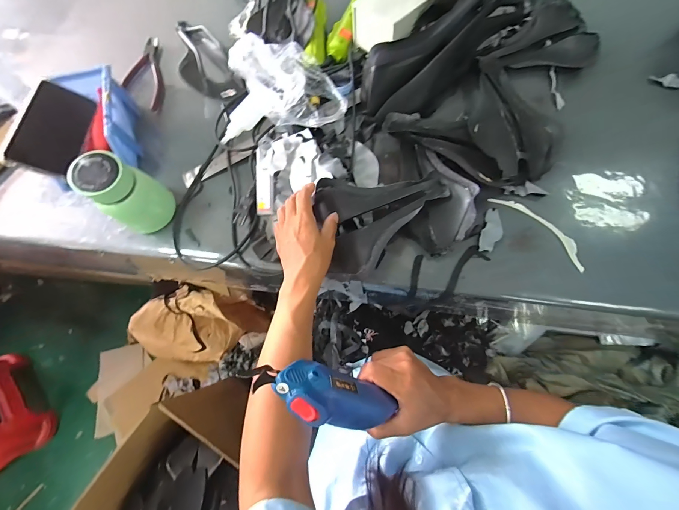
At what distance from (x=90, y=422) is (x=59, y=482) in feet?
0.72

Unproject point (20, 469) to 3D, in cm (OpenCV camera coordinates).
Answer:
(-121.6, 81.7, 112.8)

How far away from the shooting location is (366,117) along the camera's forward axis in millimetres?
513

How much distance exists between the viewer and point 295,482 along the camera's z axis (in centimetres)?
28.3

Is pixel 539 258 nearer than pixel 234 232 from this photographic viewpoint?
No

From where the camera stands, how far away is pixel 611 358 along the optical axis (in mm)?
1078

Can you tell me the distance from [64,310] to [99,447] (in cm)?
59.2

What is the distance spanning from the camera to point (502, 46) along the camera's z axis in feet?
1.79

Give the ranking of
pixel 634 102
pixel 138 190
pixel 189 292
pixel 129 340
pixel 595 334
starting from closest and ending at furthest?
pixel 138 190 → pixel 634 102 → pixel 189 292 → pixel 595 334 → pixel 129 340

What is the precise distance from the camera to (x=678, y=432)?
277mm

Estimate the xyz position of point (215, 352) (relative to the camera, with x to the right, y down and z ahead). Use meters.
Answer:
(-0.469, 0.366, 1.116)

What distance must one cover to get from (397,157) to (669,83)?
53.0cm

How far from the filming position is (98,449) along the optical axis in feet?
3.82

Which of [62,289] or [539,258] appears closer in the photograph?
[539,258]

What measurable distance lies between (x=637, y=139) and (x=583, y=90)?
270 millimetres

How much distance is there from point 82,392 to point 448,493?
152.1 centimetres

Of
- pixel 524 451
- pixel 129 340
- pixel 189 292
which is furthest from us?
pixel 129 340

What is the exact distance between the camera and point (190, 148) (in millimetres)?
596

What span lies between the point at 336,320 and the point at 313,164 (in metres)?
0.32

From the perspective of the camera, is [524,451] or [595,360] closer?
[524,451]

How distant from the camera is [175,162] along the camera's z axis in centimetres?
58.1

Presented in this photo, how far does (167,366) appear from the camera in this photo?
119.9cm

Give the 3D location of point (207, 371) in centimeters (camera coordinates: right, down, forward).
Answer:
(-53.5, 47.4, 120.3)
